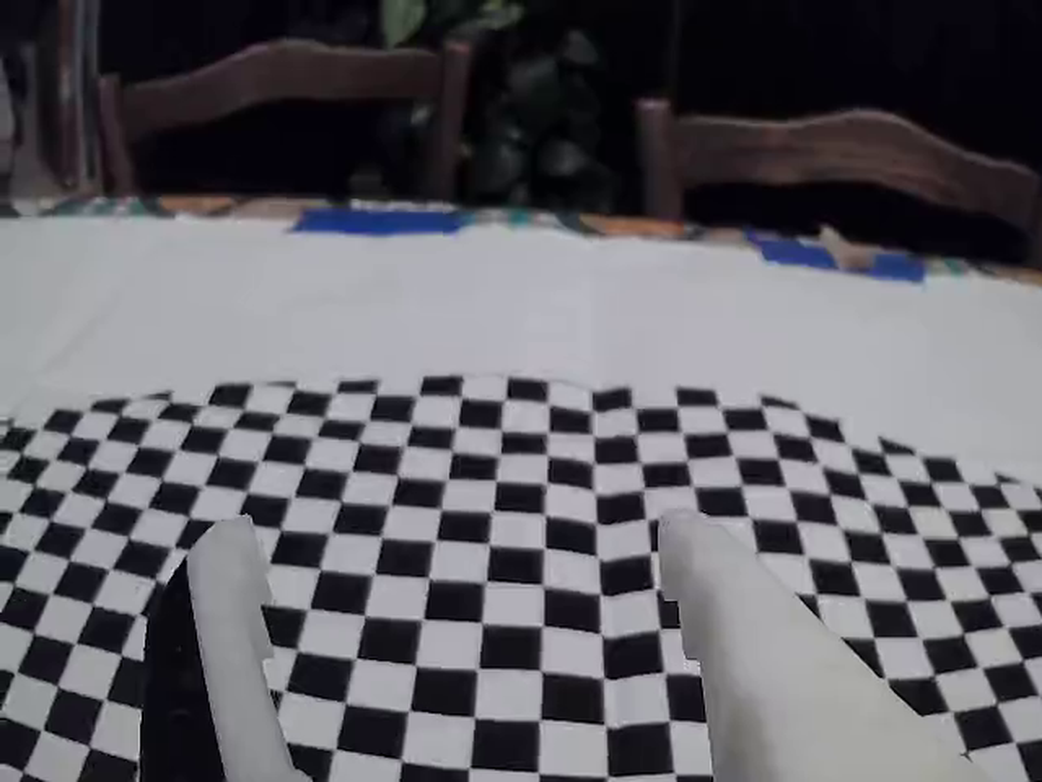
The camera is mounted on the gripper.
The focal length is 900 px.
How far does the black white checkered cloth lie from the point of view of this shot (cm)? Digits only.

31.0

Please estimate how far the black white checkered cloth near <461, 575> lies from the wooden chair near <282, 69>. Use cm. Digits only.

63.7

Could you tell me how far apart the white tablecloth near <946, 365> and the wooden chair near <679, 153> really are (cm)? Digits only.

28.9

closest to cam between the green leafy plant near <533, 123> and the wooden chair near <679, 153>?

wooden chair

